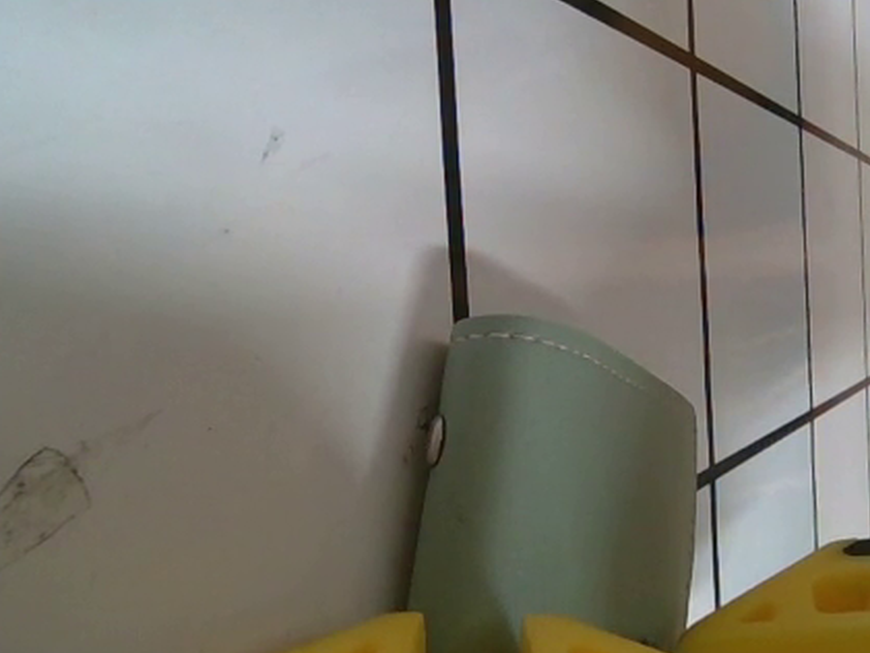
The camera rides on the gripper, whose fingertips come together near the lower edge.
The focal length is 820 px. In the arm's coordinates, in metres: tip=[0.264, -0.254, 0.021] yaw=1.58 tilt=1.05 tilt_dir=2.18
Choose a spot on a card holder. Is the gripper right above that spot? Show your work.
Card holder: pixel (561, 474)
Where the gripper would land: (470, 651)
Error right in the picture ≈ 0.015 m
Error up in the picture ≈ 0.020 m
Picture right, in the arm's axes = (cos(yaw), sin(yaw)) = (cos(1.58), sin(1.58)) = (-0.009, 1.000)
Picture up, in the arm's axes = (-sin(yaw), cos(yaw)) = (-1.000, -0.009)
Move = error right · picture right + error up · picture up = 0.015 · (-0.009, 1.000) + 0.020 · (-1.000, -0.009) = (-0.020, 0.015) m
Goal = tip + move = (0.264, -0.254) + (-0.020, 0.015) = (0.244, -0.239) m
Length of the move = √((-0.020)² + 0.015²) = 0.025 m
Lined up (within 0.02 m)? 0.025 ≥ 0.02, so no
